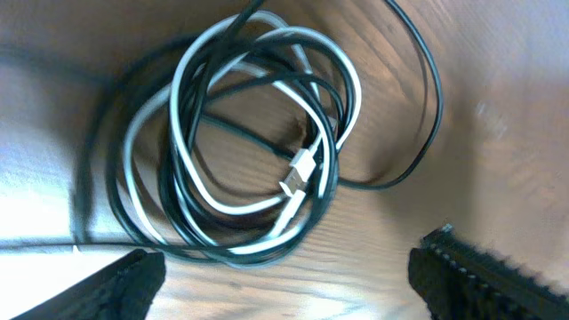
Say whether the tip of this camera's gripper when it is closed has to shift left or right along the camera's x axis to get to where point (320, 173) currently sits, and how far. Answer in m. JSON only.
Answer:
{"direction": "right", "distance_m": 0.022}

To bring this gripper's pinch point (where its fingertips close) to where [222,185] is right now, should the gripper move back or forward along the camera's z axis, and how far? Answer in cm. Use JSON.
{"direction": "forward", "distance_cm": 7.1}

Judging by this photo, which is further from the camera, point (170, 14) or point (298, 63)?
point (298, 63)

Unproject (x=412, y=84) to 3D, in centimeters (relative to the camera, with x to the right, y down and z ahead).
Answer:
(10.3, -6.3, 23.7)

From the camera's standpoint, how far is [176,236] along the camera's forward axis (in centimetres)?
15.8

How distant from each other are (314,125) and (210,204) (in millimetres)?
79

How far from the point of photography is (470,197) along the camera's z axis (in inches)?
13.44

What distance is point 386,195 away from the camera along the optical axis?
25.1cm

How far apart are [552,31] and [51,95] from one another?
0.517m

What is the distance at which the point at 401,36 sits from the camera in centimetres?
21.9

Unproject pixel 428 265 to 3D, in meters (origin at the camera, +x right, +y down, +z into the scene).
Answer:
(0.044, 0.033, 0.089)

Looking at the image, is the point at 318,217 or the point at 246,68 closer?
the point at 246,68

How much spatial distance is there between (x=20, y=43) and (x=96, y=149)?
0.155 ft

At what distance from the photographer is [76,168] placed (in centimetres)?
12.7

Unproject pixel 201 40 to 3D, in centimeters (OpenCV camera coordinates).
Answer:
(-4.0, -5.5, 13.3)

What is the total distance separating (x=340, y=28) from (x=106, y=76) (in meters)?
0.139

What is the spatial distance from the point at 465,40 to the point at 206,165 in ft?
0.859

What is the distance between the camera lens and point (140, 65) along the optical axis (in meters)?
0.131

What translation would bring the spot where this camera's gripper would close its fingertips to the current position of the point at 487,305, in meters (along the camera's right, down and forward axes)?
(0.046, -0.001, -0.031)

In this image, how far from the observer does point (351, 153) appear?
0.713 ft

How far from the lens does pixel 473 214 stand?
35.6 cm

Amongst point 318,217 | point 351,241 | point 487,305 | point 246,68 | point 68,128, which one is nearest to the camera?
point 487,305

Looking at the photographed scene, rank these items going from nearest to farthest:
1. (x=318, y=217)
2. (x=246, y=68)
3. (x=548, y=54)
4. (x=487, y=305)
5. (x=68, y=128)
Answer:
(x=487, y=305), (x=68, y=128), (x=246, y=68), (x=318, y=217), (x=548, y=54)

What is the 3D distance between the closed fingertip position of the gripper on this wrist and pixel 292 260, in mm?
120

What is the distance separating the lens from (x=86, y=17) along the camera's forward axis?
0.386 feet

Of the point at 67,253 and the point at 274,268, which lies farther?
the point at 274,268

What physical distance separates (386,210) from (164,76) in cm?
20.6
